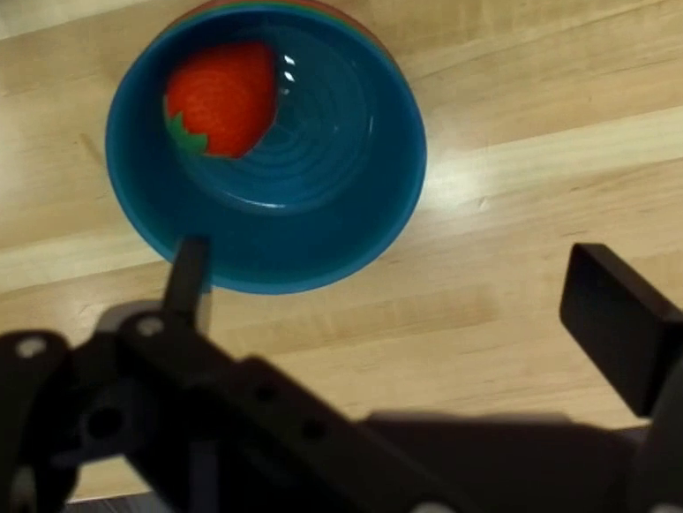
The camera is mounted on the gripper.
Which item needs only a narrow doorway for the arm to carry it through, the red toy strawberry at (x=223, y=101) or the top bowl at (x=317, y=252)? -> The red toy strawberry
Would a photo of the top bowl at (x=317, y=252) taken from the same distance as one of the red toy strawberry at (x=223, y=101) show it larger? -> Yes
